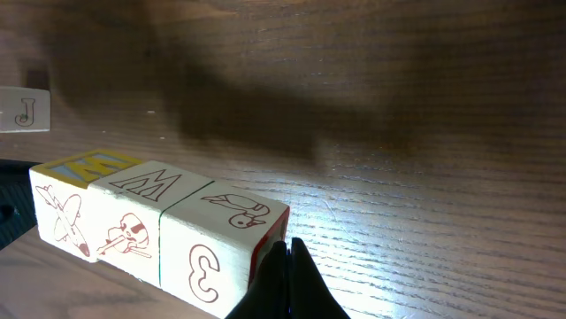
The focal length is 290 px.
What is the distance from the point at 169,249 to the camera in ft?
0.28

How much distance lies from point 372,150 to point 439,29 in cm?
5.7

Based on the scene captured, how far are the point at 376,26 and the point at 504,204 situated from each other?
94 mm

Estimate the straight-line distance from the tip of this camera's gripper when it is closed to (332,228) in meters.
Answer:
0.06

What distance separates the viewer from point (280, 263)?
0.248 ft

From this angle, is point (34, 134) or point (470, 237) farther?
point (34, 134)

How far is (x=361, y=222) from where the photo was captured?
0.460ft

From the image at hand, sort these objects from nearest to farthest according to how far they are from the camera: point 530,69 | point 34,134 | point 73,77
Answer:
point 530,69 < point 73,77 < point 34,134

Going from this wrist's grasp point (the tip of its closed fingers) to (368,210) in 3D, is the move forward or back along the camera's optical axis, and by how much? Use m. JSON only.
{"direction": "forward", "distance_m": 0.043}

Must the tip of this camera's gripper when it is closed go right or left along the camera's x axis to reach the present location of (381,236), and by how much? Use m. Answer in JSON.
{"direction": "right", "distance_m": 0.049}

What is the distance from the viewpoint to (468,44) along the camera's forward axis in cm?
11.7

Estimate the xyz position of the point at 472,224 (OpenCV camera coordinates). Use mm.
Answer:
(83, 29, 123)

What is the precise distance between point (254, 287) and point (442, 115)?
0.350 feet

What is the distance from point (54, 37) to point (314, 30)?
0.615 ft

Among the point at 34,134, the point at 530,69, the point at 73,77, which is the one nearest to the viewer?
the point at 530,69

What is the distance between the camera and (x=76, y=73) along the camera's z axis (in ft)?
0.64

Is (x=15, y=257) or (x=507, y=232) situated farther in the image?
(x=15, y=257)

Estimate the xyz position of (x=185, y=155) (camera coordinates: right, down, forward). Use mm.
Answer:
(-57, -2, 172)

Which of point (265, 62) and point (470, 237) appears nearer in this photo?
point (470, 237)

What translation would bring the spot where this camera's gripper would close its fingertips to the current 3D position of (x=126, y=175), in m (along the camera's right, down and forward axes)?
(-0.055, -0.029, 0.008)

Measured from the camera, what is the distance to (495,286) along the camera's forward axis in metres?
0.12

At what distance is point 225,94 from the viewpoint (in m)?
0.16

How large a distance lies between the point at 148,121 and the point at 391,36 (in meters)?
0.14

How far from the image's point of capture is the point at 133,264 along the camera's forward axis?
3.64 inches

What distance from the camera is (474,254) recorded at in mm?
125

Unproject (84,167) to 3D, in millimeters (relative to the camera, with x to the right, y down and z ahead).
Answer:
(-74, 3, 107)

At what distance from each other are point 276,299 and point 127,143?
0.17m
